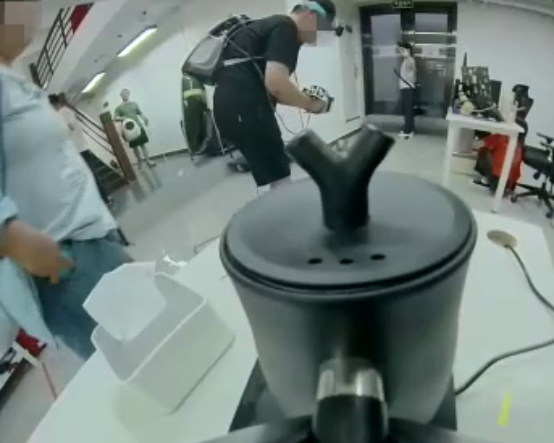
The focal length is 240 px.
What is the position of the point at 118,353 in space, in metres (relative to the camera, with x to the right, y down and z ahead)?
(-0.191, 0.135, 0.244)

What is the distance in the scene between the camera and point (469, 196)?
6.383 ft

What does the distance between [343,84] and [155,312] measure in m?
4.908

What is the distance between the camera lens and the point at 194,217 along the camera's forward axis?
2788 millimetres

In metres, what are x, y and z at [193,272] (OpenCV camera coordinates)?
(-0.152, 0.085, 0.437)

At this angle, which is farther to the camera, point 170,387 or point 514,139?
point 514,139

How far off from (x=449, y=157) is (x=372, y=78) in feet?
12.957

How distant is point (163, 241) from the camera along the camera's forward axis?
8.156ft

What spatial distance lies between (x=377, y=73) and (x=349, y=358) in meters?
5.931

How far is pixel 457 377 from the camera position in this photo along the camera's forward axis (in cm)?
15.5

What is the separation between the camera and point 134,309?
0.248m

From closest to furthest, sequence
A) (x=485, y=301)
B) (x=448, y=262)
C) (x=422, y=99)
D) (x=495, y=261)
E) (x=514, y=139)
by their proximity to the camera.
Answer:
(x=448, y=262) < (x=485, y=301) < (x=495, y=261) < (x=514, y=139) < (x=422, y=99)

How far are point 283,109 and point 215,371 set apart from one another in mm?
3784

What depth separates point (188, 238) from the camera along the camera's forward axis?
7.899 ft

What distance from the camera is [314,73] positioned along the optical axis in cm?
353.1

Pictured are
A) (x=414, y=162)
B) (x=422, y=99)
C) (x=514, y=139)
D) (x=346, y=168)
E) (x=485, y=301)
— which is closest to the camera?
(x=346, y=168)

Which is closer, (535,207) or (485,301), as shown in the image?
(485,301)

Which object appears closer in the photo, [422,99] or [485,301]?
[485,301]

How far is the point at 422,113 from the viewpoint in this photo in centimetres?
455.7

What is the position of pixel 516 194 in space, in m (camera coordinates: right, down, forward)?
(2.273, -0.446, 1.750)

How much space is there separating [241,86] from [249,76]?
61 mm

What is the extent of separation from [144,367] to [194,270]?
0.250 m

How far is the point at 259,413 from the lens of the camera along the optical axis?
0.553 ft
